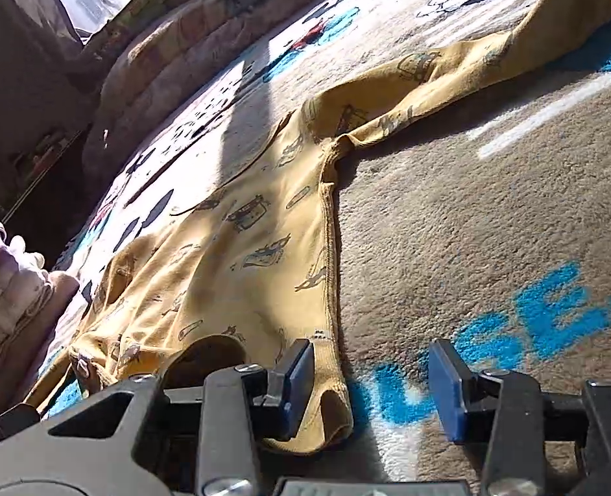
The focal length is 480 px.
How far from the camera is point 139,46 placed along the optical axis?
140.7 cm

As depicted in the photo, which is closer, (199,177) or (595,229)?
(595,229)

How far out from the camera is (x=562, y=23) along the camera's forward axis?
20.5 cm

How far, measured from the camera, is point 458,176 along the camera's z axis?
21.0 cm

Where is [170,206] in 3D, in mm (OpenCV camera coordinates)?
(-154, -46, 534)

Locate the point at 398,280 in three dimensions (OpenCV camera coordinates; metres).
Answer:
(0.038, 0.013, 0.194)

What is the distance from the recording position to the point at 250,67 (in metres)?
0.93

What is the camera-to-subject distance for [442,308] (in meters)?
0.17

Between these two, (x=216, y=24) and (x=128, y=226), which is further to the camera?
(x=216, y=24)

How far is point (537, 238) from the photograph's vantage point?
0.15 meters

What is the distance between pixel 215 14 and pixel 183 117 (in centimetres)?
41.6

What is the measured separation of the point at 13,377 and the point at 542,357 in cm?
70.1

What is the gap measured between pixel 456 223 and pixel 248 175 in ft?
0.86

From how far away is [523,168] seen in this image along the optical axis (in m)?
0.18

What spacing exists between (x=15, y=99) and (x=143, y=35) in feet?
2.65

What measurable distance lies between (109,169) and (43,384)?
48.57 inches

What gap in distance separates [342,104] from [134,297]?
0.23 meters

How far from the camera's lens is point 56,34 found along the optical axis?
5.106 feet

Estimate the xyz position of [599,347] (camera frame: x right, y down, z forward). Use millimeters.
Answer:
(80, 29, 114)

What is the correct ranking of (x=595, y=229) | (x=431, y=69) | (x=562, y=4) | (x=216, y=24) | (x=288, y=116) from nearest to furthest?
(x=595, y=229)
(x=562, y=4)
(x=431, y=69)
(x=288, y=116)
(x=216, y=24)

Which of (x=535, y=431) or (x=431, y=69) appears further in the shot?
(x=431, y=69)

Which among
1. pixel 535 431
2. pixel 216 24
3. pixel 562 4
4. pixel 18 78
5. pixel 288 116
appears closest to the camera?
pixel 535 431

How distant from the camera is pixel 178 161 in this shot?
2.317 ft
